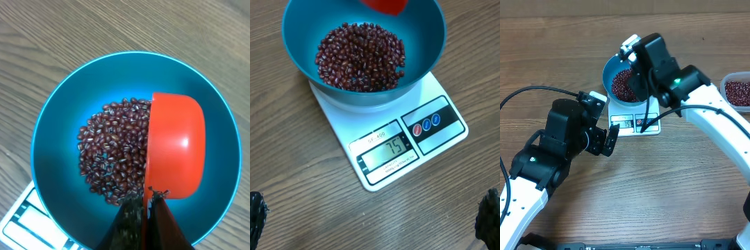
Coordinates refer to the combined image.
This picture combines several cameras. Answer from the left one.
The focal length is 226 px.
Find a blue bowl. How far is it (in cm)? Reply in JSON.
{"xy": [55, 125], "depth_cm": 19.0}
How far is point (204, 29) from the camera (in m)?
0.338
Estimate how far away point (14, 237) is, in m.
0.223
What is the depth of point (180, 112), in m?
0.120
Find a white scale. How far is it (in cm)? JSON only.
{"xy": [23, 221], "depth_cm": 22.6}
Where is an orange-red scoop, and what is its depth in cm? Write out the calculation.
Location: (174, 145)
Edges: (172, 198), (180, 94)
Size in pixels = √((180 − 172)² + (198 − 94)²) = 104 px
Real size ≈ 5.7 cm
Depth = focal length × real size / size in pixels = 226 × 5.7 / 104 = 12.4 cm
